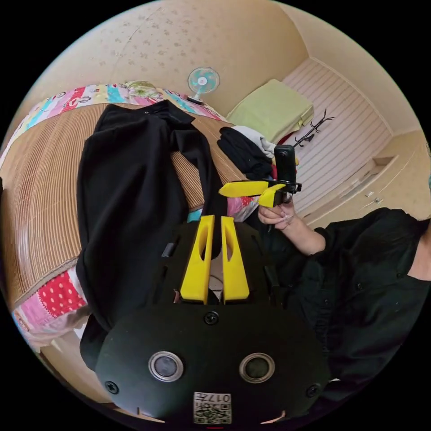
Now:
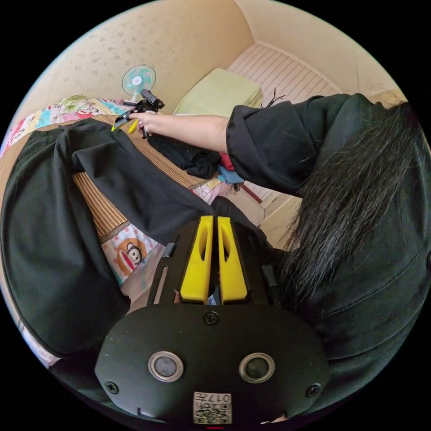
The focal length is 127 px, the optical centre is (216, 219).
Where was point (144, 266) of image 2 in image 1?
hidden
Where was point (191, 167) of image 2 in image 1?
[249, 172]
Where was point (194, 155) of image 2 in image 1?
[253, 164]
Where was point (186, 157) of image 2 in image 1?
[247, 164]
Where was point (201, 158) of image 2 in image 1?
[258, 168]
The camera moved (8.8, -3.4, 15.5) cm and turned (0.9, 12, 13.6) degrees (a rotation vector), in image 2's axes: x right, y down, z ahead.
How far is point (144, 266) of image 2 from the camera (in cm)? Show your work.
Match in image 1: hidden, so can't triangulate
Depth ≈ 27.3 cm
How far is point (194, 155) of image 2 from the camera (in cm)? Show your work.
Match in image 1: (253, 164)
Lens distortion: too large to triangulate
Depth ≈ 51.5 cm
